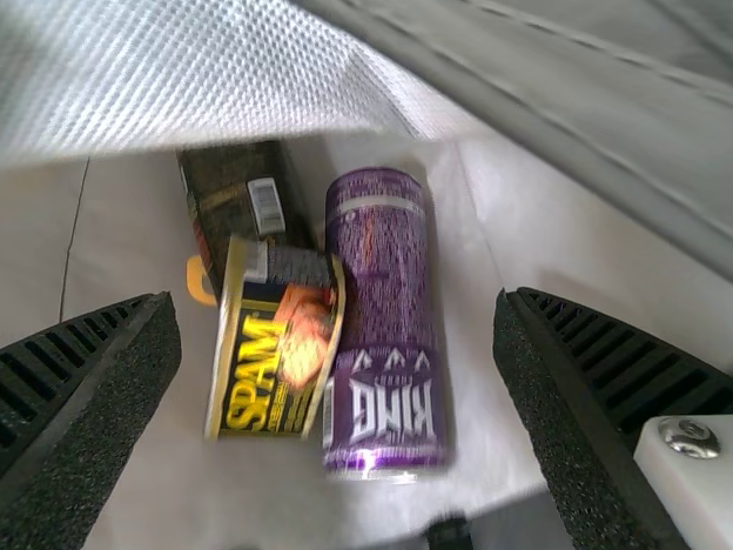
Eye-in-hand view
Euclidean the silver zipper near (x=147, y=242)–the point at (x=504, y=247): silver zipper not visible
dark pack pixel: (x=242, y=198)
the point at (x=688, y=272) / the point at (x=300, y=427) distance: 8.8 in
the purple can near (x=383, y=274) depth estimate: 9.2 in
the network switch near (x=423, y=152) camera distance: no network switch in view
